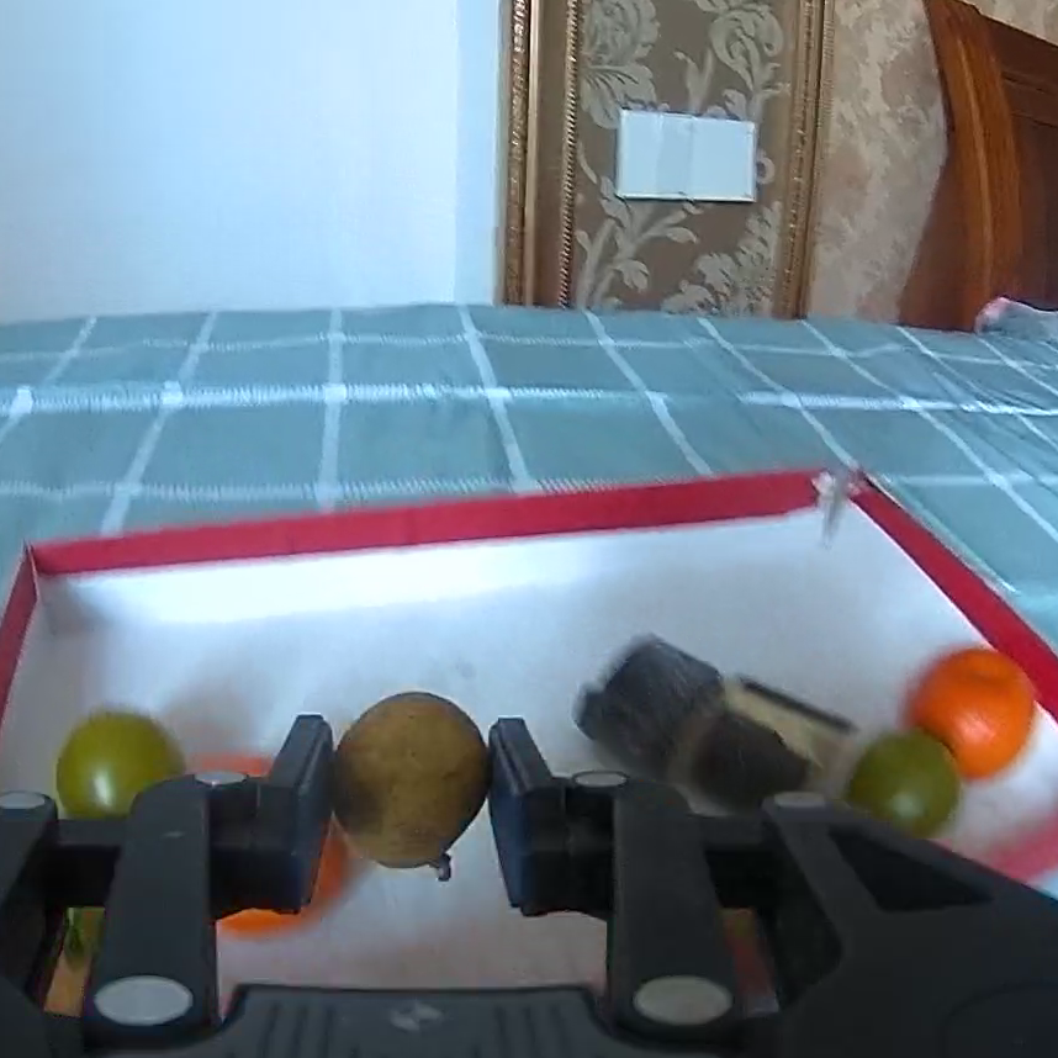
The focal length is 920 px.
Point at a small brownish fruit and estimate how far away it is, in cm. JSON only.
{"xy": [410, 778], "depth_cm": 13.9}
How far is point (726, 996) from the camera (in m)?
0.06
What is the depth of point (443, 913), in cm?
20.7
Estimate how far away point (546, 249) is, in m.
0.85
